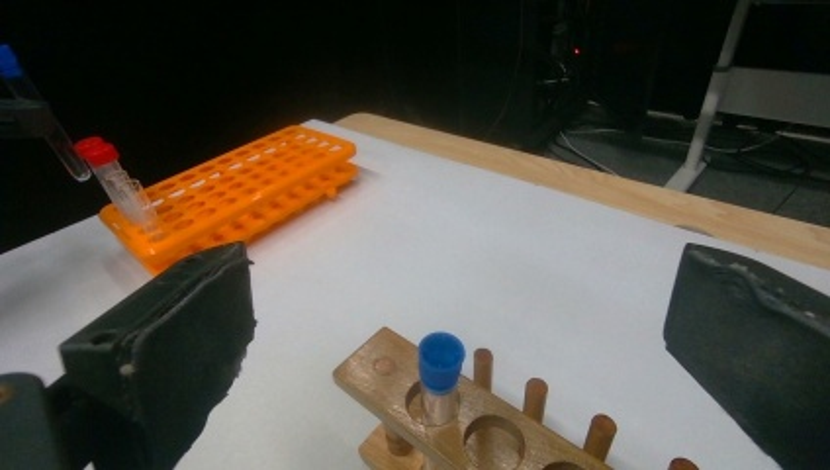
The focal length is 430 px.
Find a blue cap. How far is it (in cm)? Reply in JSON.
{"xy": [439, 347], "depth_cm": 14.9}
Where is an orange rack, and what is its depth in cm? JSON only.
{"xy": [224, 200], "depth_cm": 40.6}
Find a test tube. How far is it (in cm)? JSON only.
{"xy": [79, 169], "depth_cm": 36.0}
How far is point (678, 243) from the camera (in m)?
0.362
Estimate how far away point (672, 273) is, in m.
0.335
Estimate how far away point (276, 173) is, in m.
0.443
